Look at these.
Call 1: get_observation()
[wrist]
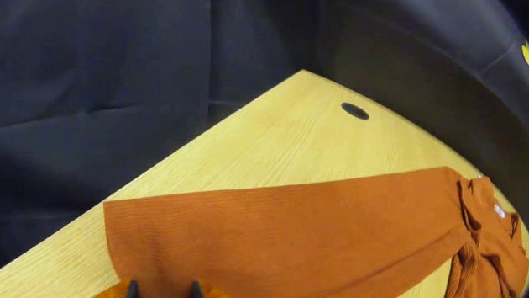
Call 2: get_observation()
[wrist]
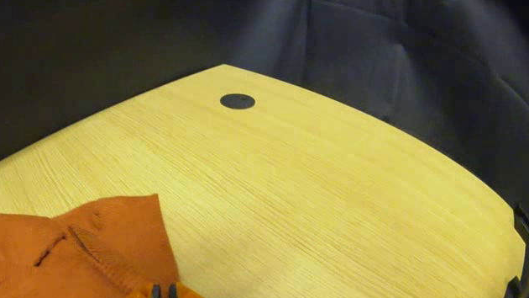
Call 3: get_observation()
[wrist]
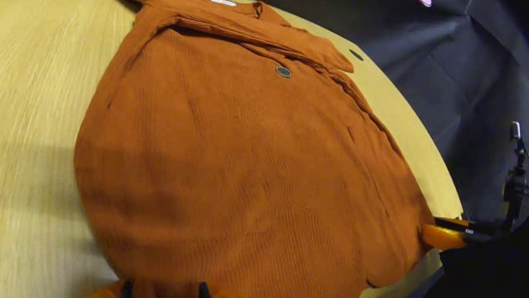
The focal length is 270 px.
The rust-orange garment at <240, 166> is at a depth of 19 centimeters.
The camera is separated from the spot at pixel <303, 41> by 42 centimeters.
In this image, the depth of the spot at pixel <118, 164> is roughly 14 centimeters.
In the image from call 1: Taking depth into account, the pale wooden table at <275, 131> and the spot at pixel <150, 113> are 34 centimeters apart.
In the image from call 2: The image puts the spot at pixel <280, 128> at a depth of 34 centimeters.
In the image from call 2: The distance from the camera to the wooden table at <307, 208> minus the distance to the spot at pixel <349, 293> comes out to 6 centimeters.
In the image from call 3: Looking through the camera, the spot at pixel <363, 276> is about 20 centimeters away.
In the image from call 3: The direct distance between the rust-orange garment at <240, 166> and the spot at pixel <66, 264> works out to 14 centimeters.
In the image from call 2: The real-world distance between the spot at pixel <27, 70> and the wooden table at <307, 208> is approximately 33 centimeters.
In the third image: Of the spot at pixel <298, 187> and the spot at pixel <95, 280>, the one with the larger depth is the spot at pixel <298, 187>.
